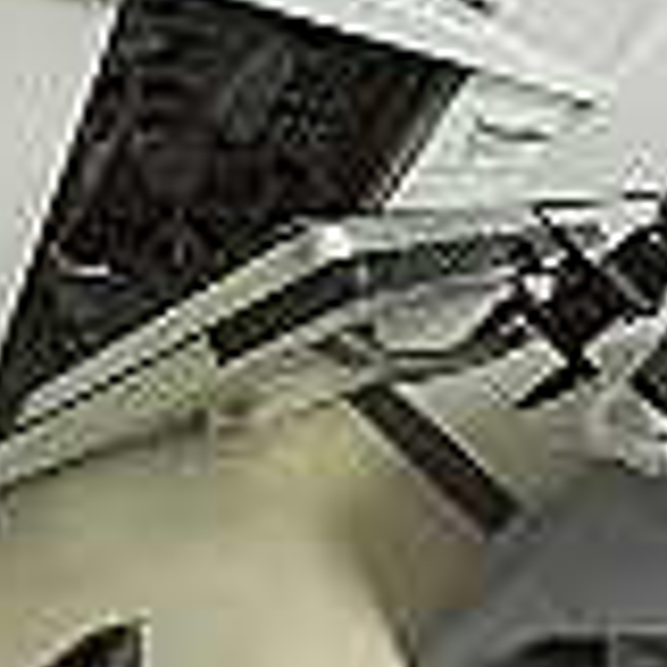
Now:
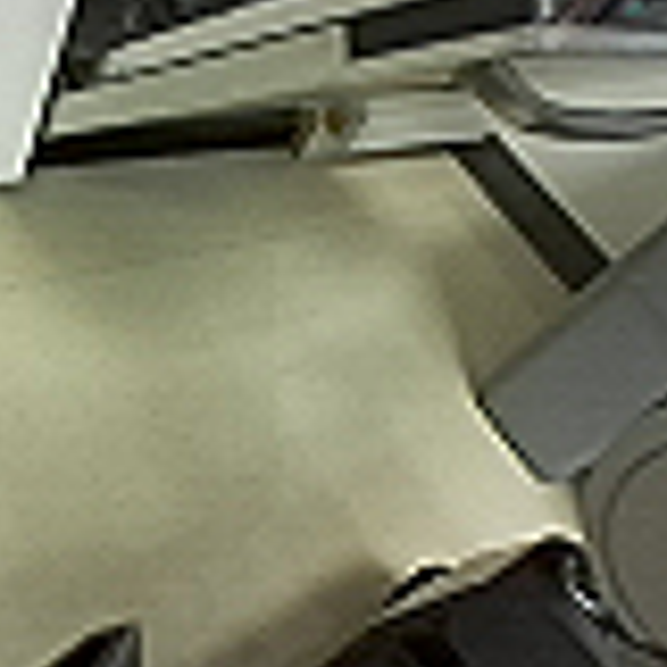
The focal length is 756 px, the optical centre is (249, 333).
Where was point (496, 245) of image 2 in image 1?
[404, 485]
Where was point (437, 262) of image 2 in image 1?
[352, 515]
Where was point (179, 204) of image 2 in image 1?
[94, 516]
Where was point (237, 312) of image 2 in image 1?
[163, 624]
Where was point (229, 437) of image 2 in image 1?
out of view
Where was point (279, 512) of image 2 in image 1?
out of view
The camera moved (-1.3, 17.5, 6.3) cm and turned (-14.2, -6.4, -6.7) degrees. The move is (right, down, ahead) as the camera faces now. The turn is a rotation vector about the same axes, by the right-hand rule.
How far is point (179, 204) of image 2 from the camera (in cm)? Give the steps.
Match in image 1: (94, 516)
Lens distortion: small
Without the rotation = (94, 516) rotated by (14.2, 6.4, 6.7) degrees = (175, 310)
Shift in y = 310 − 204 = 106 px
Pixels from centre = 310 − 333 = -23 px
Depth = (focal length × move down − pixels from centre × move ahead) / shift = (756 × 17.5 − (-23) × 6.3) / 106 = (13230 − (-144.9)) / 106 = 13374.9 / 106 = 126.2 cm
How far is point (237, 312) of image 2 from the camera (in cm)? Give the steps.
Match in image 1: (163, 624)
Lens distortion: small
Without the rotation = (163, 624) rotated by (14.2, 6.4, 6.7) degrees = (230, 416)
Shift in y = 416 − 312 = 104 px
Pixels from centre = 416 − 333 = 83 px
Depth = (focal length × move down − pixels from centre × move ahead) / shift = (756 × 17.5 − 83 × 6.3) / 104 = (13230 − 522.9) / 104 = 12707.1 / 104 = 122.2 cm
